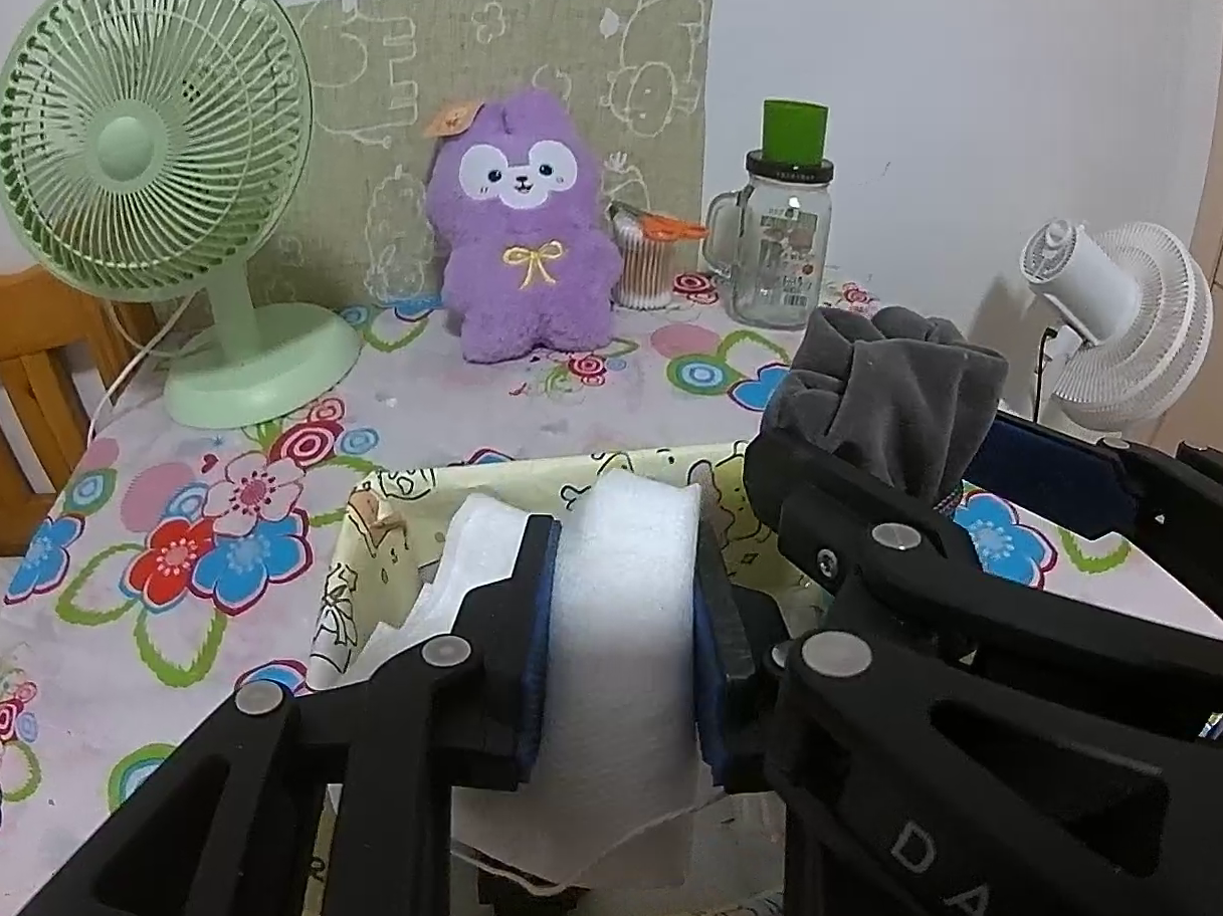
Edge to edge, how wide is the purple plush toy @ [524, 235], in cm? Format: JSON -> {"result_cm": 12.5}
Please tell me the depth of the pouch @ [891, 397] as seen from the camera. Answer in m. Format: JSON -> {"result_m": 0.111}
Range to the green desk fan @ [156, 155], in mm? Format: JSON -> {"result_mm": 245}
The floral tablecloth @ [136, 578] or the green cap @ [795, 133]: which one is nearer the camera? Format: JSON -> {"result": "floral tablecloth"}
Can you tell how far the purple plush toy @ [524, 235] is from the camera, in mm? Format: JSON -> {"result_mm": 434}
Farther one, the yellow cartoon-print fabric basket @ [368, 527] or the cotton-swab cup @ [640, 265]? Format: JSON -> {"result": "cotton-swab cup"}
